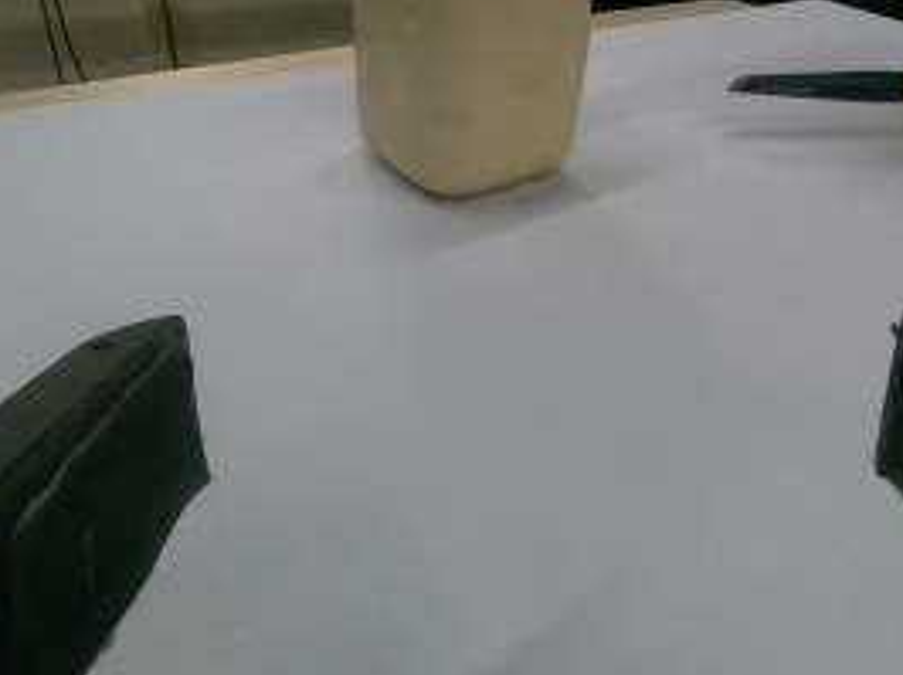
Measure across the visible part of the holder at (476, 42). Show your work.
Physical size: about 9.8 cm
Opposite edges: (354, 45), (588, 45)
Apparent size = 588 - 354 = 234 px
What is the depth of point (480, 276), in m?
0.270
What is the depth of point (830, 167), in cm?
36.6
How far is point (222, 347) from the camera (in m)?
0.229
